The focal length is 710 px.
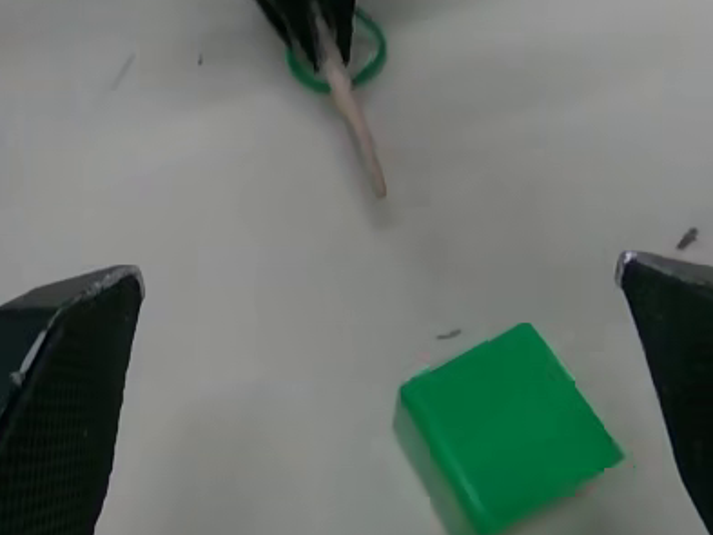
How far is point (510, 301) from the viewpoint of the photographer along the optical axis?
156mm

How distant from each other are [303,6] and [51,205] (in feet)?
0.26

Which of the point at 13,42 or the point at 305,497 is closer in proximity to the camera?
the point at 305,497

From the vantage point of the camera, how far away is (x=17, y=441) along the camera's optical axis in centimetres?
6.1

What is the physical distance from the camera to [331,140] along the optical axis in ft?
0.58

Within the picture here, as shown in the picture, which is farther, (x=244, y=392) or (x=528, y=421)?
(x=244, y=392)

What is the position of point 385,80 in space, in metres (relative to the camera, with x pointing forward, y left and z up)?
(0.185, -0.007, 0.049)

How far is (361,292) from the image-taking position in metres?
0.16

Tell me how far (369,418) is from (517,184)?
0.217 ft

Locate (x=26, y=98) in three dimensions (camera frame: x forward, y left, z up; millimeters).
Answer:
(185, 90, 46)

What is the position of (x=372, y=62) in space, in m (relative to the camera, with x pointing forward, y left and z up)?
(0.185, -0.004, 0.054)

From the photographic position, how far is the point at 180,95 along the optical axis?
0.609 ft

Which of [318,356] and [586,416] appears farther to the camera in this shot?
[318,356]

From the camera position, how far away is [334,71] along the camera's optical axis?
0.17m

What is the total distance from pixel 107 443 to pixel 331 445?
63 millimetres

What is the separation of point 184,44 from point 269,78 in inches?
1.12

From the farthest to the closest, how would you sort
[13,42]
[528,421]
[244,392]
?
[13,42]
[244,392]
[528,421]

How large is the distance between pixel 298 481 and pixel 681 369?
7.6 cm

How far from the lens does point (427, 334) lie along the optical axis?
0.15m

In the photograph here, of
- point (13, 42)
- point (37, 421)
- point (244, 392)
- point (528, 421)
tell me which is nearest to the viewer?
point (37, 421)

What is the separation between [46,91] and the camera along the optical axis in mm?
187

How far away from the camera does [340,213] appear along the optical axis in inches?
6.62

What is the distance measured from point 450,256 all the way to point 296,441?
2.11 inches
